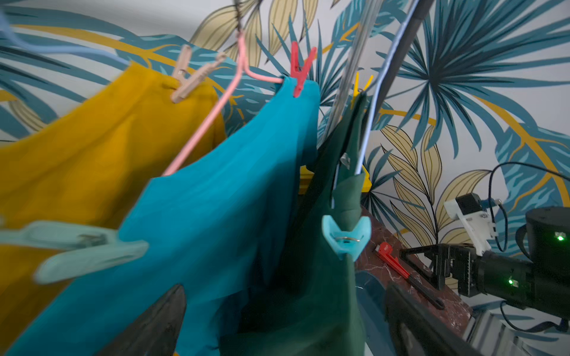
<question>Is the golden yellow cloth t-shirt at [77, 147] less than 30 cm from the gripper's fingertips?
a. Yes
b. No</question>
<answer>a. Yes</answer>
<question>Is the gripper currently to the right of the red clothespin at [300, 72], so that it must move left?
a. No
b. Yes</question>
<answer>a. No</answer>
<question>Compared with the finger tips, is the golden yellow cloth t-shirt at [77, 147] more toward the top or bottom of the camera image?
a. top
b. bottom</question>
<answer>a. top</answer>
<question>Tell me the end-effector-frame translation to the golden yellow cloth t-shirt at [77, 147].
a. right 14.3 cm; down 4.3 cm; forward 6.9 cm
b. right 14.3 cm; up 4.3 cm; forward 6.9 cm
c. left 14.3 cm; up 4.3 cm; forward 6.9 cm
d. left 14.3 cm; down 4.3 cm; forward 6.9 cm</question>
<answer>c. left 14.3 cm; up 4.3 cm; forward 6.9 cm</answer>
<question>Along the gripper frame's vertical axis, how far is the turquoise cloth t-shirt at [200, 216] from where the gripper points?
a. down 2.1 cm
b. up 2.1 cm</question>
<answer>a. down 2.1 cm</answer>
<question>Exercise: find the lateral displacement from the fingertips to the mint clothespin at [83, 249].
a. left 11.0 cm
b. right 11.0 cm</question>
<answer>a. left 11.0 cm</answer>
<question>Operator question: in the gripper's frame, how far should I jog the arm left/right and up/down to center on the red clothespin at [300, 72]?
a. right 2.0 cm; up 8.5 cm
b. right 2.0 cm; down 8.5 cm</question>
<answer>a. right 2.0 cm; up 8.5 cm</answer>
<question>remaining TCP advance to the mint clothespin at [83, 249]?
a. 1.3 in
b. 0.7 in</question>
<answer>b. 0.7 in</answer>
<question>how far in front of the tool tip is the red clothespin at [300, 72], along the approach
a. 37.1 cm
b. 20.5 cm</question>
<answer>b. 20.5 cm</answer>
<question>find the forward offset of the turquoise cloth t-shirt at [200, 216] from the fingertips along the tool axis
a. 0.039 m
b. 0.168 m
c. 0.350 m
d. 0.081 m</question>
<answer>d. 0.081 m</answer>
